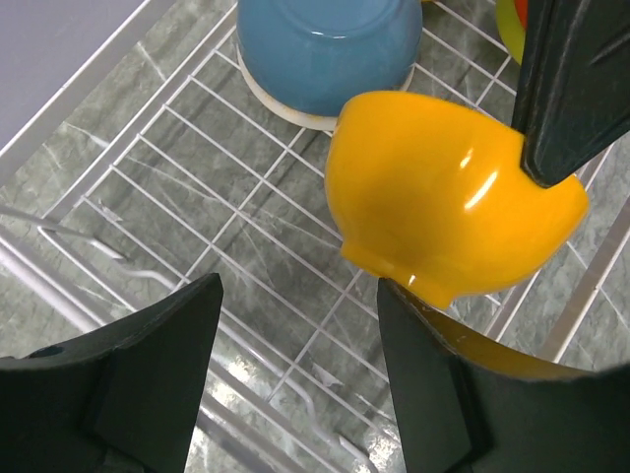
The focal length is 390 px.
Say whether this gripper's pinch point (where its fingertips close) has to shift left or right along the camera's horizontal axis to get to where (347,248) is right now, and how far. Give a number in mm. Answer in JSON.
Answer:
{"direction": "right", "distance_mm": 21}

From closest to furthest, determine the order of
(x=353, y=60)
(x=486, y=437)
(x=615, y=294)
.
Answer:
(x=486, y=437)
(x=353, y=60)
(x=615, y=294)

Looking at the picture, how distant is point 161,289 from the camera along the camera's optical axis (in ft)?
0.904

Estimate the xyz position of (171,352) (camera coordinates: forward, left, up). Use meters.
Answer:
(0.099, 0.037, -0.029)

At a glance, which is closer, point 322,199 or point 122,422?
point 122,422

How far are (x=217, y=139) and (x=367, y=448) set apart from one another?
25.1 centimetres

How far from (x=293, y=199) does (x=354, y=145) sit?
0.149 meters

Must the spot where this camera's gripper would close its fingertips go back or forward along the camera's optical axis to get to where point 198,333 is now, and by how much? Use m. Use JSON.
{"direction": "back", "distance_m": 0.029}

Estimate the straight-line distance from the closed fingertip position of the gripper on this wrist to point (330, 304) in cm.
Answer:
13.6

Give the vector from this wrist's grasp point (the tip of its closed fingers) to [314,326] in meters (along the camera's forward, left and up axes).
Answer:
(0.128, -0.006, -0.045)

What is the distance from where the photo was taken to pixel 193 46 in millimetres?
310

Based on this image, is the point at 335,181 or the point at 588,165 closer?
the point at 335,181

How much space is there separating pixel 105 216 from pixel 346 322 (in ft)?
0.629

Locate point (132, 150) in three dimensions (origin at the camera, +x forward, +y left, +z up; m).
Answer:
(0.292, 0.138, 0.068)

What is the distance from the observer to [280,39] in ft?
0.680

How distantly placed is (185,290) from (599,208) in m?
0.327

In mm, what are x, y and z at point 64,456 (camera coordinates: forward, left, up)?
(62, 41, -35)

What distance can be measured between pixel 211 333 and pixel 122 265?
0.569ft

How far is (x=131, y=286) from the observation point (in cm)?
27.5

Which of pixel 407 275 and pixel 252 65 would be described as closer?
pixel 407 275

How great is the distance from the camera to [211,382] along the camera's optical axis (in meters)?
0.267

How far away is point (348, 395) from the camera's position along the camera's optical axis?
10.63 inches

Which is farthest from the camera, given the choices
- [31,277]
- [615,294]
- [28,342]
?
[615,294]

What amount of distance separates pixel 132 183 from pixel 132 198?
12 mm

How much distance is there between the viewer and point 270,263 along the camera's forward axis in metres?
0.283

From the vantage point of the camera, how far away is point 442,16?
1.071 ft

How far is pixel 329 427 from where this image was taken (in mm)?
266
